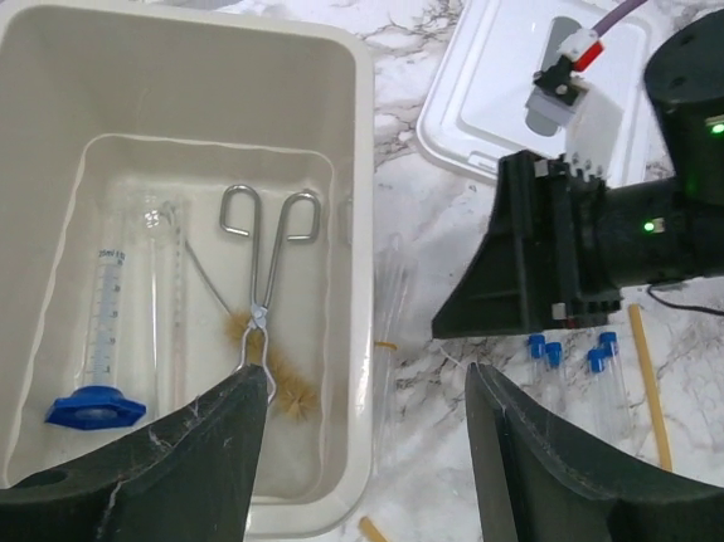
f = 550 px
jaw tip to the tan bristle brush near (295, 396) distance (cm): 24.2
